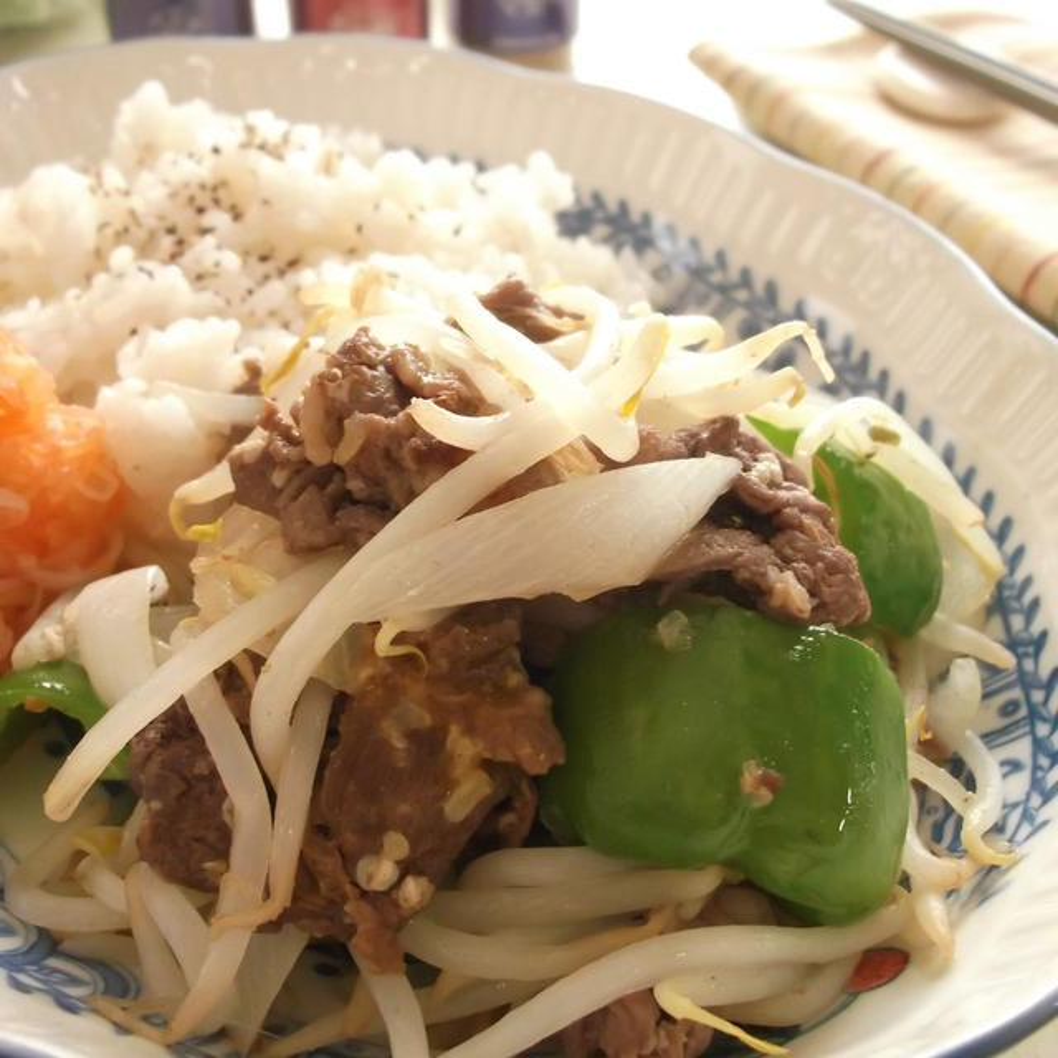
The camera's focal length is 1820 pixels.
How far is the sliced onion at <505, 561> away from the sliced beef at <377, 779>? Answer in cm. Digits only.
3
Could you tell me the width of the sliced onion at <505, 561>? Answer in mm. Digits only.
16
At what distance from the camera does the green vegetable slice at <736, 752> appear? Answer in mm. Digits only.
198
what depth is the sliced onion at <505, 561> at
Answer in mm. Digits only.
197
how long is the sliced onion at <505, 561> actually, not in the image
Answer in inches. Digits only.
2
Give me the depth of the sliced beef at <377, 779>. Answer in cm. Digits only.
20
